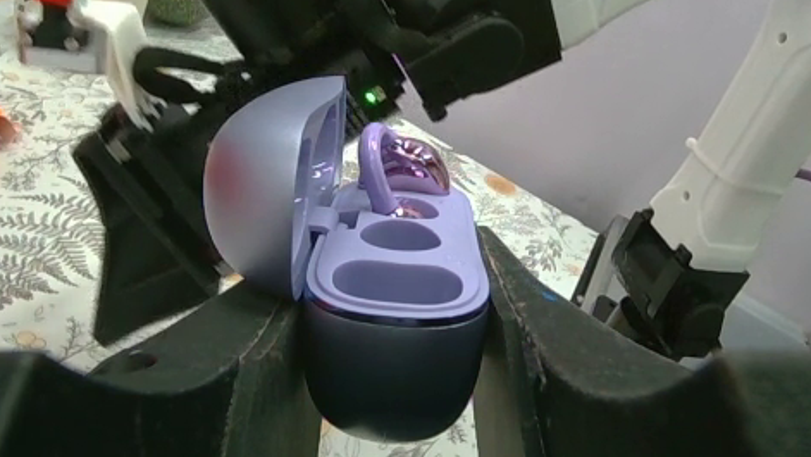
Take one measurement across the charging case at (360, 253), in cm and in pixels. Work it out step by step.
True size ≈ 5.4 cm
Edge pixels: (261, 97), (461, 411)
Size in the image = sqrt((461 - 261)^2 + (411 - 97)^2) = 372 px
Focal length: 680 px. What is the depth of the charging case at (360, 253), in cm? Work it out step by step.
Distance = focal length * true size / size in the image = 680 * 5.4 / 372 = 9.9 cm
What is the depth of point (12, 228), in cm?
45.1
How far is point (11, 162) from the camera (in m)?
0.503
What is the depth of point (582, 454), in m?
0.054
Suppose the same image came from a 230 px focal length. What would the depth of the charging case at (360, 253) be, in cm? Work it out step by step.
Distance = focal length * true size / size in the image = 230 * 5.4 / 372 = 3.3 cm
